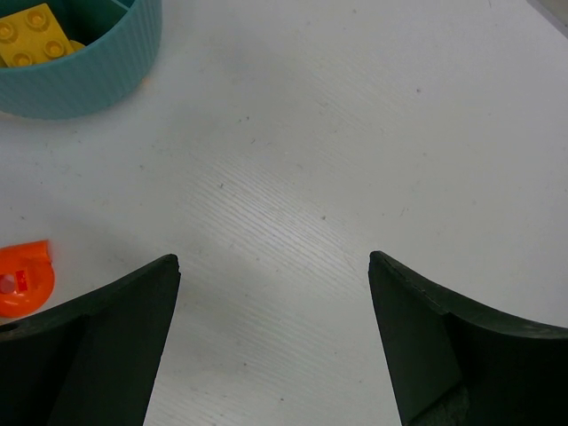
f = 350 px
Operator: Is the point at (553, 304) in excess of 200 mm from the lens?
Robot: yes
Operator: What is the distance between the camera and the point at (287, 382)?
Robot: 274 mm
Operator: Work out which of the point at (369, 197) and the point at (383, 288) is closer to the camera.
Robot: the point at (383, 288)
Operator: I want to know how far the point at (547, 53) is from the camera.
Robot: 371 mm
